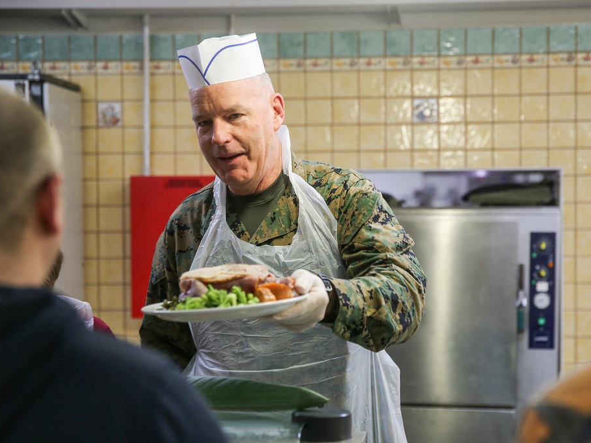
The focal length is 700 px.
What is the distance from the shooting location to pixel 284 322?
1.41m

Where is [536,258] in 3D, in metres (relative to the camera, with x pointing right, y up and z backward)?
(1.17, -0.18, -3.38)

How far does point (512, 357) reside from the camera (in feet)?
10.9

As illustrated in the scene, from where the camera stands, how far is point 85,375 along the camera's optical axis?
0.68 metres

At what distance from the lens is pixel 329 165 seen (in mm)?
1956

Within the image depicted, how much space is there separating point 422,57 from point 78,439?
3.51m

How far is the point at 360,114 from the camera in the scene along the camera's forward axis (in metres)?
3.93

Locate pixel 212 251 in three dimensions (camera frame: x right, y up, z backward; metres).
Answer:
(-0.22, -0.08, -1.87)

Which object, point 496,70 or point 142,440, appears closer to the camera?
point 142,440

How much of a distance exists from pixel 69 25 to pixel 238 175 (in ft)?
8.90

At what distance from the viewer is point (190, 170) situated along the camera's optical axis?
13.2 ft

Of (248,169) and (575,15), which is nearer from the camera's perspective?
(248,169)

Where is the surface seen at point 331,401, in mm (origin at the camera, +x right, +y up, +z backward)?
(90, -451, -1755)

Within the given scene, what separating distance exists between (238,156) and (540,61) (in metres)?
2.62

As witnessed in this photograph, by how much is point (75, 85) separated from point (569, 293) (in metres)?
2.96

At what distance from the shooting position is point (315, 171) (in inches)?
75.4

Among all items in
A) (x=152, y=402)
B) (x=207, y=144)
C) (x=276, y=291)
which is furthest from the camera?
(x=207, y=144)

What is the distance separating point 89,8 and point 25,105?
11.0ft

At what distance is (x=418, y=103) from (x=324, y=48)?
62 cm

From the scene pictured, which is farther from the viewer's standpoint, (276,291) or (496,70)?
(496,70)

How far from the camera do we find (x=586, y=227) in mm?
3789

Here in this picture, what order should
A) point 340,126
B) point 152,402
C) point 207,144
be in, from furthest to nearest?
1. point 340,126
2. point 207,144
3. point 152,402

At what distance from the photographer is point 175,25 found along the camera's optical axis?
13.3 ft
